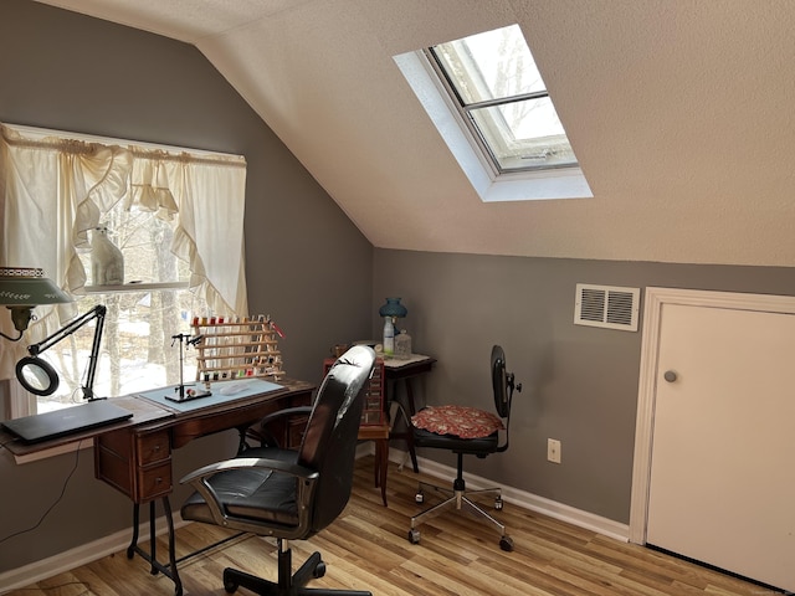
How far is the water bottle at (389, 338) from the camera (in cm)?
365.4
